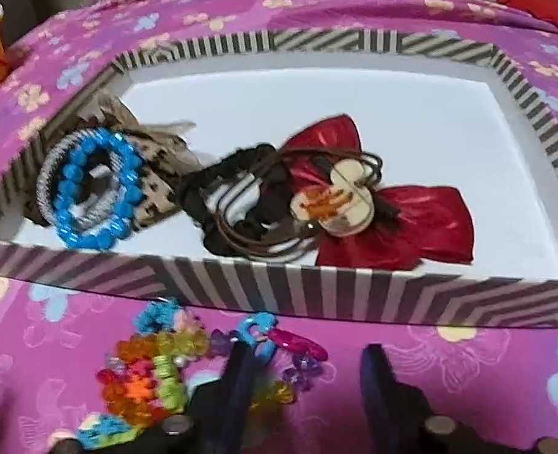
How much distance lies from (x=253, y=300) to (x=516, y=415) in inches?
4.28

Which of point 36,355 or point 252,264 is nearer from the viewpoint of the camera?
point 252,264

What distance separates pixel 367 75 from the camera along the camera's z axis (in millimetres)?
271

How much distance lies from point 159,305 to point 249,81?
20.5cm

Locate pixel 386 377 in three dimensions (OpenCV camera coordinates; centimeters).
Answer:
(2.9, 4.1, 9.3)

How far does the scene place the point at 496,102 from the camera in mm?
234

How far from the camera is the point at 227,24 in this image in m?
0.38

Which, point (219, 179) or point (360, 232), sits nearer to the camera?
point (360, 232)

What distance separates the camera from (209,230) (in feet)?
0.55

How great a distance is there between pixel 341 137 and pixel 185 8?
520mm

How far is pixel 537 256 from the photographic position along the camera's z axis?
0.477 feet

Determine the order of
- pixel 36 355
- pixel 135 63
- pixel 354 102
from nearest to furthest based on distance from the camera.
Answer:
pixel 36 355 < pixel 354 102 < pixel 135 63

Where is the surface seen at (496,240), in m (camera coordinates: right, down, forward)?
(0.102, 0.005, 0.155)

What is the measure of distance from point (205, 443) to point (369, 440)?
0.07 metres

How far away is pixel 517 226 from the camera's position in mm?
159

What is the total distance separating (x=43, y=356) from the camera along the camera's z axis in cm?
14.3

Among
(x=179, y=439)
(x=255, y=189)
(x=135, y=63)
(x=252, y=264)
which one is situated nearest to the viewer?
(x=179, y=439)

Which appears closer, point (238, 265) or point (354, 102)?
point (238, 265)

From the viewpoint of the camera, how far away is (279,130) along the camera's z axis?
23.1 cm

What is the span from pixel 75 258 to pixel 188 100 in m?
0.18

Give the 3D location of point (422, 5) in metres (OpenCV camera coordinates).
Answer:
(0.166, -0.271, 0.370)

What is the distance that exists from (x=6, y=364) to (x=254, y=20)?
39.8cm

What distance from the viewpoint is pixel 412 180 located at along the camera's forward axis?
0.19 metres
